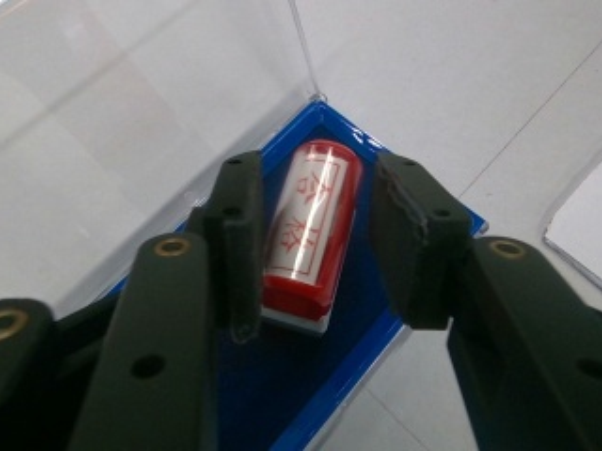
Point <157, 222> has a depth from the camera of 16.7 centimeters.
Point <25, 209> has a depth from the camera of 16.8 centimeters.
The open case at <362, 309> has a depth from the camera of 14.2 centimeters.
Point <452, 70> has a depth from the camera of 19.7 centimeters.
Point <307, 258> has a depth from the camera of 10.0 centimeters.
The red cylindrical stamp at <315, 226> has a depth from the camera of 10.1 centimeters.
